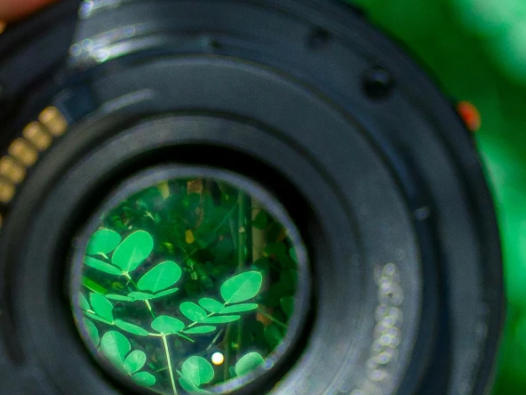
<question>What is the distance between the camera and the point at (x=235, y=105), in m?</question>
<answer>Around 0.215 m.</answer>
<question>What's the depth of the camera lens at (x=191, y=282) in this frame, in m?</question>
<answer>Around 0.213 m.</answer>
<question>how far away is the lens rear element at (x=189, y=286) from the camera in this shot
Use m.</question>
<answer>Around 0.213 m.</answer>
